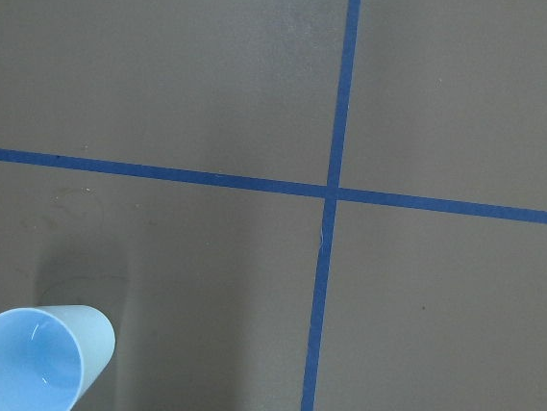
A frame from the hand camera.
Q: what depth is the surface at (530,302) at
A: About 36 cm
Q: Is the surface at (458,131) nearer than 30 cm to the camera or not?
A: No
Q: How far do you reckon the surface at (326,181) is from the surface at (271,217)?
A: About 5 cm
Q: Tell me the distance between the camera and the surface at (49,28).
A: About 38 cm
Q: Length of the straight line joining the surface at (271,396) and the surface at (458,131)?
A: About 26 cm
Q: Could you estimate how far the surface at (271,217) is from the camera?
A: About 37 cm
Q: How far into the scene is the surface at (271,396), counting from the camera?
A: About 36 cm
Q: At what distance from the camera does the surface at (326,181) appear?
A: About 37 cm
